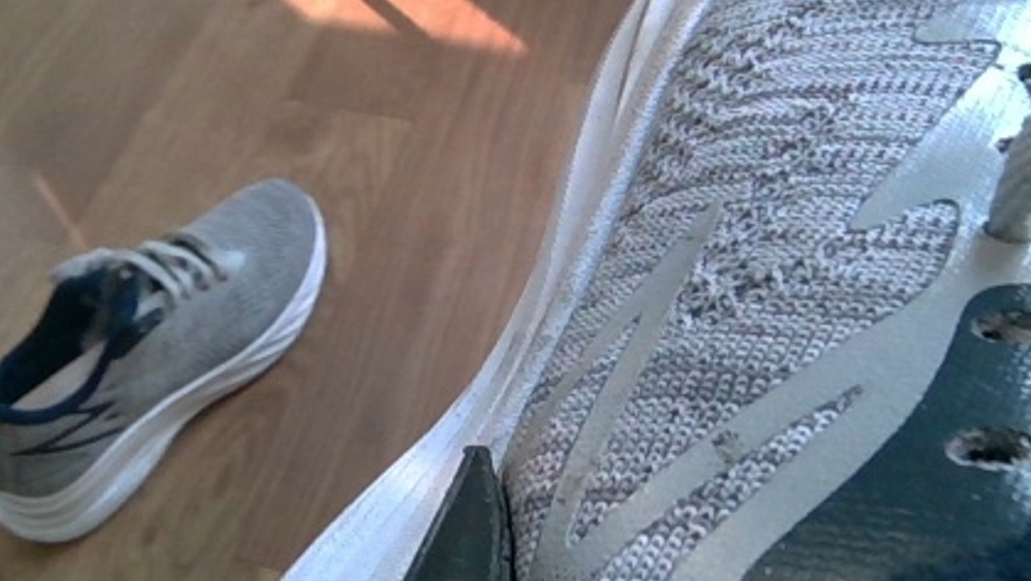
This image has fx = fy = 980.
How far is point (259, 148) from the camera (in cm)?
69.9
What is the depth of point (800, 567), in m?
0.06
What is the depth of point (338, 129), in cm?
70.6
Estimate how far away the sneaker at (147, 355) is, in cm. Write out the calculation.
Actual size ≈ 11.0 cm
Endpoints: (64, 266), (199, 410)
Size in the image = sqrt((199 - 64)^2 + (410 - 266)^2) = 197 px
Depth = focal length * actual size / size in the image = 980 * 11.0 / 197 = 54.7 cm
